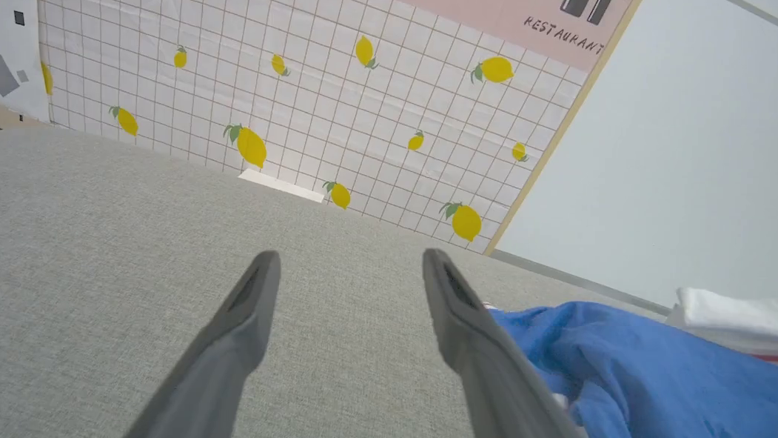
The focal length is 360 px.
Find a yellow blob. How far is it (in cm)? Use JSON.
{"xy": [126, 120], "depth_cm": 92.5}
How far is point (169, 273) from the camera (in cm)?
24.9
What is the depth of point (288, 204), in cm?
40.6
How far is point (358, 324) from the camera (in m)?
0.261
